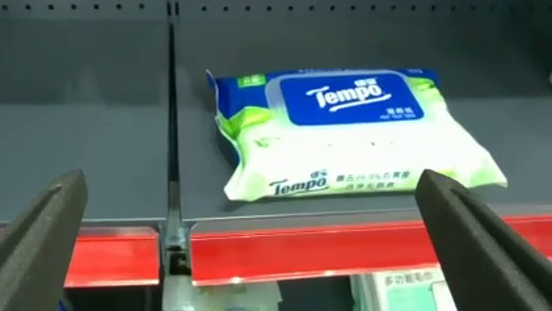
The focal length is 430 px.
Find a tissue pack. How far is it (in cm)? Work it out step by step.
Pixel: (332, 131)
Opposite edges: (225, 138), (458, 123)
Size in pixels = √((458 − 225)² + (138 − 123)²) = 233 px
Real size ≈ 16.5 cm
Distance = focal length × real size / size in pixels = 430 × 16.5 / 233 = 30.5 cm
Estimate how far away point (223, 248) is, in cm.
29.5
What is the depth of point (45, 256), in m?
0.09
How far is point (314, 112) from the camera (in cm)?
29.8
